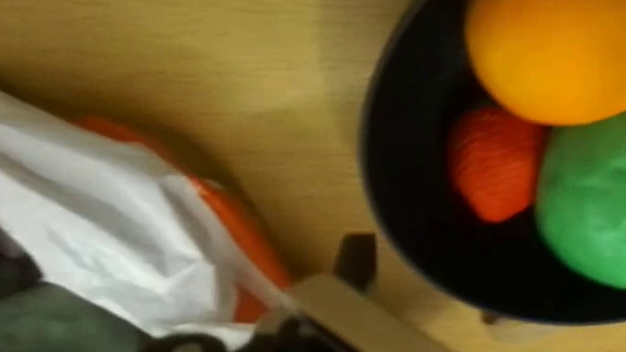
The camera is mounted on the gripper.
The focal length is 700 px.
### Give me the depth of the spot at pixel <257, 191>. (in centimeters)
about 33.4 cm

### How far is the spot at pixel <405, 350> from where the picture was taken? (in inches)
about 3.9 in

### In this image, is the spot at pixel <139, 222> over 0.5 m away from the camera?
no

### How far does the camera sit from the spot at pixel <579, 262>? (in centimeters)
about 23.6 cm

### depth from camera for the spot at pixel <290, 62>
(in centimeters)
about 28.8 cm

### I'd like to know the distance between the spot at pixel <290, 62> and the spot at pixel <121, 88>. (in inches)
about 2.8 in

